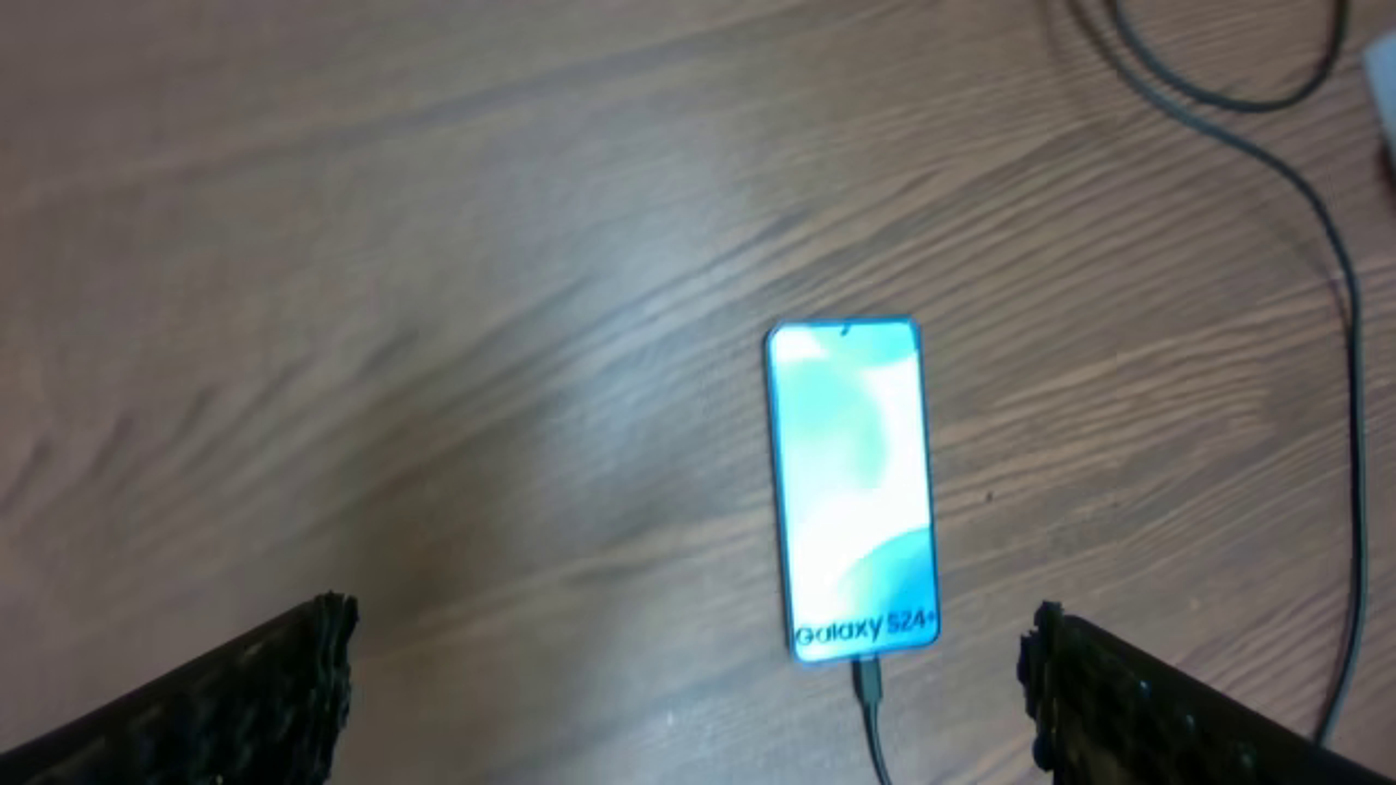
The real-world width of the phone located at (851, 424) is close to 7.5 cm.
